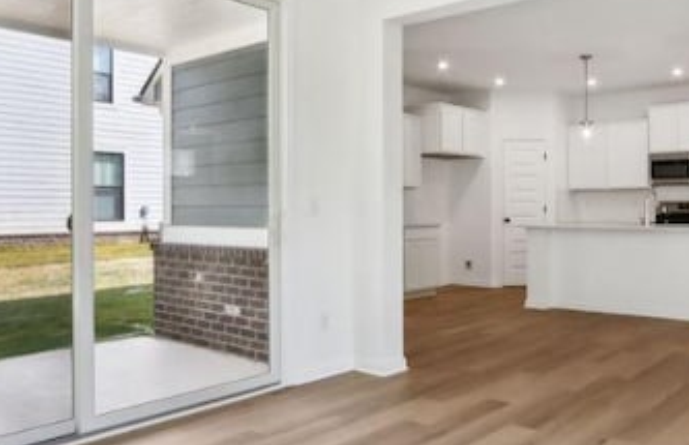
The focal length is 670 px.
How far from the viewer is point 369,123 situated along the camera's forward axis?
15.4ft

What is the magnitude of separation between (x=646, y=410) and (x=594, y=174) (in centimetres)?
584

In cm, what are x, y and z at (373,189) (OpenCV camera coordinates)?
(22, -24, 471)

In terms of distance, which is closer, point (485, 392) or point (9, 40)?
point (9, 40)

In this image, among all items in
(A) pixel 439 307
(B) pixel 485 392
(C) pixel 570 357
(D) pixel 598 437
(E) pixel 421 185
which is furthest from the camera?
(E) pixel 421 185

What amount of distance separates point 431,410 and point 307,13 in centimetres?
269

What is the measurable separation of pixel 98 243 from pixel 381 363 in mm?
2029

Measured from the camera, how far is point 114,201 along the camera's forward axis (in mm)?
3794

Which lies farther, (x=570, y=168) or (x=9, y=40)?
(x=570, y=168)

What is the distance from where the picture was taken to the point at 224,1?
4223 millimetres

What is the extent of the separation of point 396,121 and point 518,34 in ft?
7.02

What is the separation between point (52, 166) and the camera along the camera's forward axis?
354cm

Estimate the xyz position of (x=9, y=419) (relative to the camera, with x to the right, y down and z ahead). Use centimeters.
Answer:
(-163, 97, 355)

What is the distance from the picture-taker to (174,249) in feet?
13.9

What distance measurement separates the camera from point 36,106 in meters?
3.52

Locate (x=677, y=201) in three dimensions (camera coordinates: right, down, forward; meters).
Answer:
(4.41, -0.27, 8.34)

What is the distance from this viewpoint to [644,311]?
6.53m

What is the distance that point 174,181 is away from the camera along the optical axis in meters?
4.19

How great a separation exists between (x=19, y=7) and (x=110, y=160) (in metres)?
0.86

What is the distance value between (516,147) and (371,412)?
6201mm

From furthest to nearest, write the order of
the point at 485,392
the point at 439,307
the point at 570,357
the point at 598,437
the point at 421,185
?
1. the point at 421,185
2. the point at 439,307
3. the point at 570,357
4. the point at 485,392
5. the point at 598,437

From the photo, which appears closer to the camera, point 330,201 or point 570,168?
point 330,201

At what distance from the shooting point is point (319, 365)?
459cm
